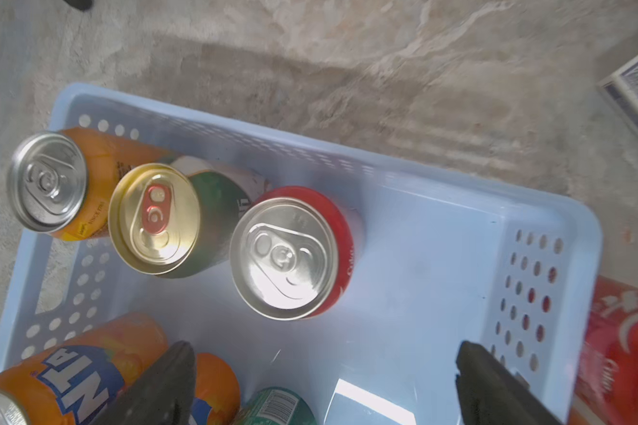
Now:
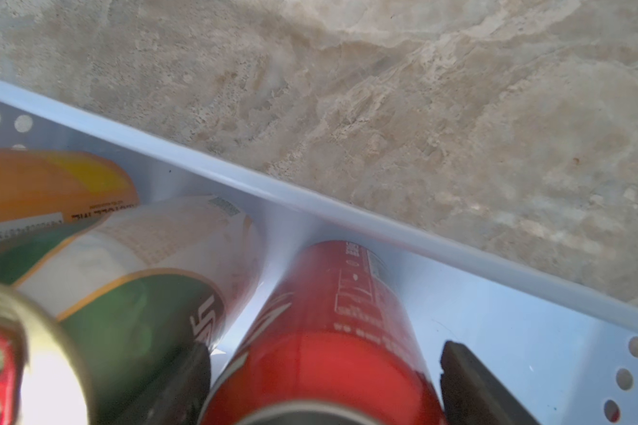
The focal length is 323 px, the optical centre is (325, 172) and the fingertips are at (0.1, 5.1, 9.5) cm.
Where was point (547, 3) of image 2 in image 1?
[446, 30]
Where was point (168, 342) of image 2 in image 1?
[228, 202]
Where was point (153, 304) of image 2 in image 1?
[221, 183]
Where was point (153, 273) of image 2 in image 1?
[220, 173]
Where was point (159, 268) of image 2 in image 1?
[222, 173]
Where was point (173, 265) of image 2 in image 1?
[228, 175]
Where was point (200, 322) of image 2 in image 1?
[241, 206]
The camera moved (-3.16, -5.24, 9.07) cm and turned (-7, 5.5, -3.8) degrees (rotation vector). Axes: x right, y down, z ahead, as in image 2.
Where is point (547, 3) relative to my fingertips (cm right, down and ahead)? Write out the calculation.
In image 1: (446, 30)
Lens distortion: small
With the camera's turn undone = (446, 30) rotated by (7, -5.5, 3.8) degrees = (429, -6)
Shift in x = 429 − 547 = -118 px
Pixels from centre = 429 − 325 = 104 px
Depth = (focal length × move right − pixels from centre × move ahead) ÷ shift = (323 × (-3.16) − 104 × 9.07) ÷ (-118) = (-1020.68 − 943.28) ÷ (-118) = -1963.96 ÷ (-118) = 16.6 cm
Right of the camera ≈ 11.5 cm
Down from the camera ≈ -8.1 cm
Offset = (right, down, depth) − fingertips = (11.5, -8.1, 16.6) − (0.1, 5.1, 9.5) = (11.4, -13.2, 7.1) cm
Between the fingers? no
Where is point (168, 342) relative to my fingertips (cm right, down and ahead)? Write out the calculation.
In image 1: (228, 202)
Lens distortion: small
With the camera's turn undone = (228, 202) rotated by (7, -5.5, 3.8) degrees = (193, 155)
Shift in y = 155 − 342 = -187 px
Pixels from centre = 155 − 172 = -17 px
Depth = (focal length × move down − pixels from centre × move ahead) ÷ shift = (323 × (-5.24) − (-17) × 9.07) ÷ (-187) = (-1692.52 − (-154.19)) ÷ (-187) = -1538.33 ÷ (-187) = 8.2 cm
Right of the camera ≈ -4.0 cm
Down from the camera ≈ 4.0 cm
Offset = (right, down, depth) − fingertips = (-4.0, 4.0, 8.2) − (0.1, 5.1, 9.5) = (-4.1, -1.1, -1.3) cm
Between the fingers? maybe
